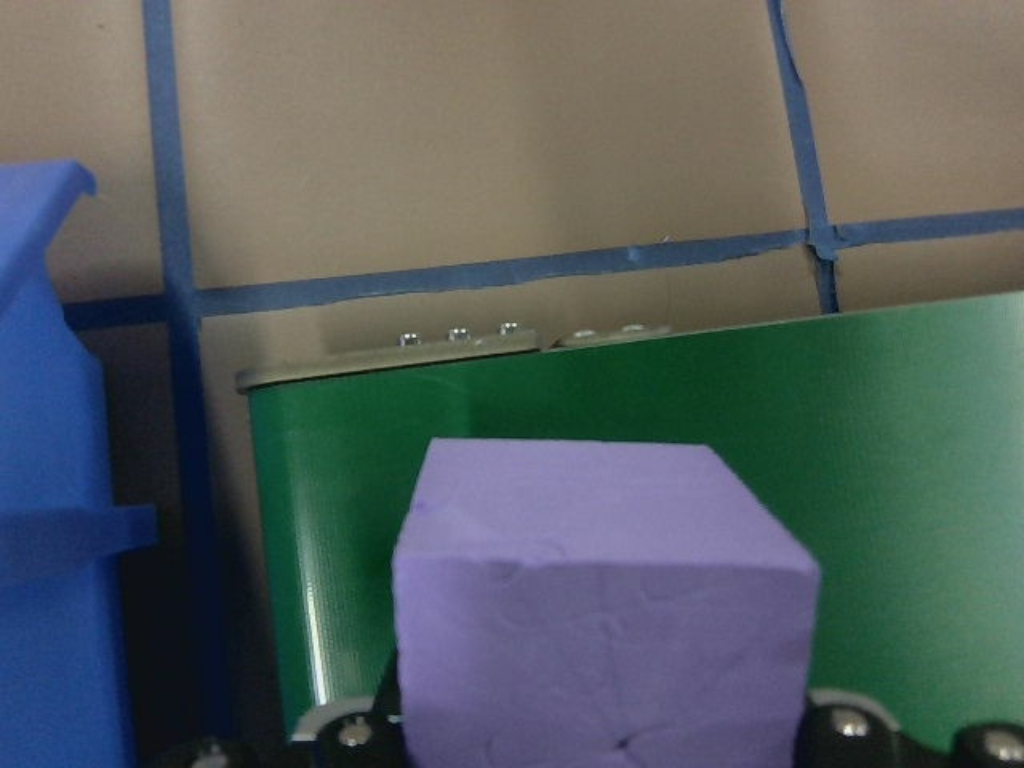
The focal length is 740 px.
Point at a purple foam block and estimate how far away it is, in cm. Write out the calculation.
Position in the image: (605, 604)
Edge pixels: (397, 604), (815, 604)
Span in pixels = 815 − 397 = 418 px
Real span ≈ 5.5 cm
Depth = focal length × real span / span in pixels = 740 × 5.5 / 418 = 9.7 cm
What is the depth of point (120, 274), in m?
0.260
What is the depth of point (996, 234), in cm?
30.7
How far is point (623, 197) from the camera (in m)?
0.287
